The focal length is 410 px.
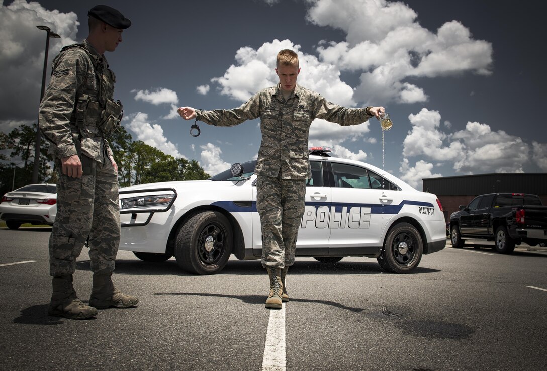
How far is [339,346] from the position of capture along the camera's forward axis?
92.5 inches

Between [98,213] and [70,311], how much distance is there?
0.68 metres

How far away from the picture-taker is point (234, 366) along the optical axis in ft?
6.53

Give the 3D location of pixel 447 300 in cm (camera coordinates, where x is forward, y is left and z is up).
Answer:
(385, -163, -108)

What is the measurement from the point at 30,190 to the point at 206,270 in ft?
31.2

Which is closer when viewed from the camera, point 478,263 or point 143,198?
point 143,198

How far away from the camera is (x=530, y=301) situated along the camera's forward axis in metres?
4.04

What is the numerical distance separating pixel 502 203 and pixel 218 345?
43.6ft

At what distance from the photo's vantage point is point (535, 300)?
13.5 ft

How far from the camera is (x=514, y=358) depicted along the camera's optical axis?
7.55 feet

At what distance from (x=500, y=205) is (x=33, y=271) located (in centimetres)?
1316

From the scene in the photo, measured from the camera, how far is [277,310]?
320cm

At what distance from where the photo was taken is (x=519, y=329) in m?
2.94

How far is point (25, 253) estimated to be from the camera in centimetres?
623

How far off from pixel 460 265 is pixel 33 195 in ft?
36.2

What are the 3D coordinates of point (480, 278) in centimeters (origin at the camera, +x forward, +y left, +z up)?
(562, -284, -127)

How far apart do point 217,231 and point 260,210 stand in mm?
1545

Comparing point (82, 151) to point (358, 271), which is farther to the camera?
point (358, 271)

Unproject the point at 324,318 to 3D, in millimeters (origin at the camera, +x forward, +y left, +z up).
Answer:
(2973, -366, -962)

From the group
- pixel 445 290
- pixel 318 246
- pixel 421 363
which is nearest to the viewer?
pixel 421 363

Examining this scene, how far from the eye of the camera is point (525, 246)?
55.9 ft

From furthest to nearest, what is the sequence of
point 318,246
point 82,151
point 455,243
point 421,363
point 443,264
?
1. point 455,243
2. point 443,264
3. point 318,246
4. point 82,151
5. point 421,363
